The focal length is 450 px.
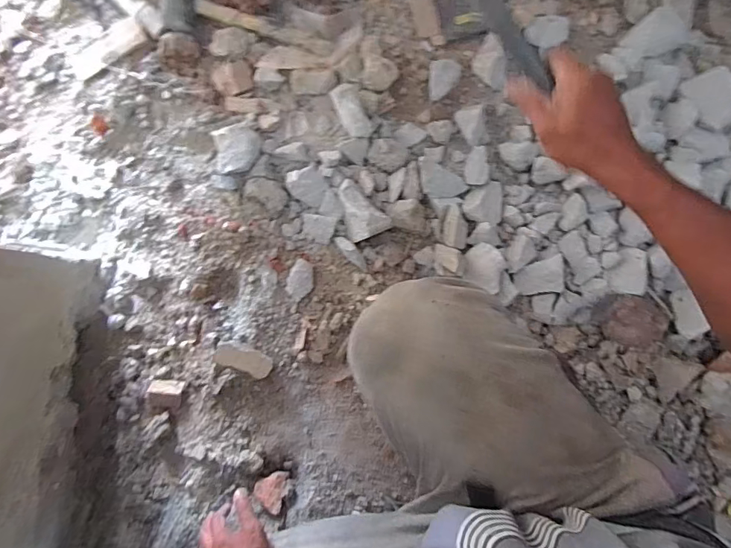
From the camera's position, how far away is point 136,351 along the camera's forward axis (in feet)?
2.616

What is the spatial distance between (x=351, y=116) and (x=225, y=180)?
0.236 m

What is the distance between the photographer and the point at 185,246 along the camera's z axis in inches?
31.44

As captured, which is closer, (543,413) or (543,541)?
(543,541)

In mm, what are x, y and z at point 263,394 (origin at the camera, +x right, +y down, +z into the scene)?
(-169, 202, 767)

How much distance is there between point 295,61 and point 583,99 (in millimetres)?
549

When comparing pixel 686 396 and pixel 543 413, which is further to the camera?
pixel 686 396

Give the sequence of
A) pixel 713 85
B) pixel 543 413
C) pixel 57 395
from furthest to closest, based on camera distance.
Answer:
1. pixel 57 395
2. pixel 713 85
3. pixel 543 413

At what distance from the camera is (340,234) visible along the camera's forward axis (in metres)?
0.755

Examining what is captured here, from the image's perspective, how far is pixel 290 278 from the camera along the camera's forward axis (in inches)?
30.32

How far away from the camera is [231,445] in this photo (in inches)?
30.48

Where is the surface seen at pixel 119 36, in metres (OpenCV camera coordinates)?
(-0.442, -0.430, 0.818)

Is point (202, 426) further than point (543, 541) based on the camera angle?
Yes

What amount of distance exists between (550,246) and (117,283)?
2.403ft

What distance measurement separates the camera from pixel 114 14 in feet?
2.701

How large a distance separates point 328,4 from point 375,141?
26.2 centimetres

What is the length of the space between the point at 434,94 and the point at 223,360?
55.5 centimetres

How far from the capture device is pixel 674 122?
26.34 inches

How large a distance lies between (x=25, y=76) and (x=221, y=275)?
0.540 m

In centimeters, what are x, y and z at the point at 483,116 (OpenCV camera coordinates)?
(19.4, -25.8, 72.1)

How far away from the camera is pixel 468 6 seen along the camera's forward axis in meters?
0.713

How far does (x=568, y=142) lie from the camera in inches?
14.95

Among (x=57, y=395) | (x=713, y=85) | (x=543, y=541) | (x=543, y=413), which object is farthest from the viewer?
(x=57, y=395)
